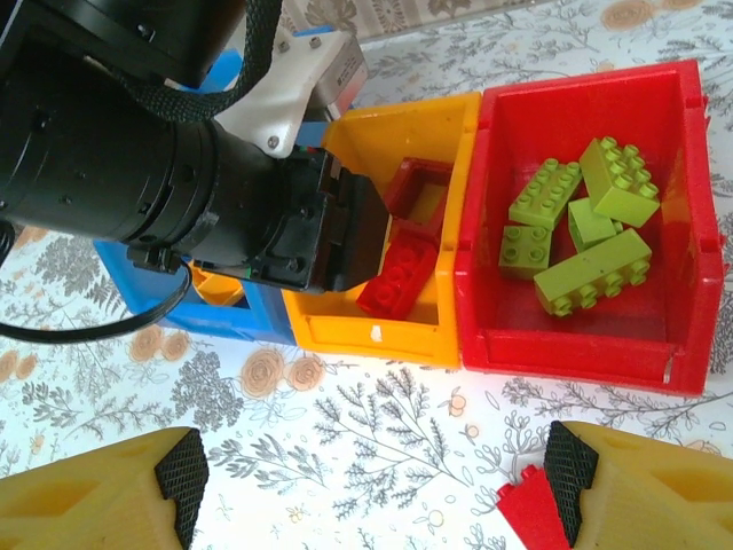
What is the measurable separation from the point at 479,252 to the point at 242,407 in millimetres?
223

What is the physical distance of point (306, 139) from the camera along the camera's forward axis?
337 mm

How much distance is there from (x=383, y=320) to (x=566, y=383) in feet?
0.39

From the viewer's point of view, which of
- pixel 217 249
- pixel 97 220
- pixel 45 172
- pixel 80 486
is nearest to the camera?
pixel 80 486

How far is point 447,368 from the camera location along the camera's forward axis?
0.913ft

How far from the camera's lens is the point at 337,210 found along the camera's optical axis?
7.74 inches

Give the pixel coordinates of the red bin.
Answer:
(596, 332)

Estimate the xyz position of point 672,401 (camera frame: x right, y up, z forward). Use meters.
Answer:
(0.167, -0.070, 0.244)

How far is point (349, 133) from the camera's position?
35.5cm

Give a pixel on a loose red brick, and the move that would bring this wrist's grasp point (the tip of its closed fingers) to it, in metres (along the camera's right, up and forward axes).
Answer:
(533, 516), offset (0.080, -0.084, 0.126)

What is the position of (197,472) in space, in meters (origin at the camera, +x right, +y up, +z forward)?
(-0.035, -0.040, 0.090)

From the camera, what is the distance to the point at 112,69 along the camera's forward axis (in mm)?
130

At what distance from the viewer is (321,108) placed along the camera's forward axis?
218 millimetres

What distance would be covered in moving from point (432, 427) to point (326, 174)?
0.18m

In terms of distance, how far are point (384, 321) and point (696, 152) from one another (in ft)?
0.63

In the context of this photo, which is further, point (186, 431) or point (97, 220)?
point (97, 220)

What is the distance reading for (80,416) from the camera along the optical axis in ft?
1.38

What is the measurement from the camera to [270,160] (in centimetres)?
19.4

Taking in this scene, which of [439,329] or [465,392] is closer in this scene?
[439,329]
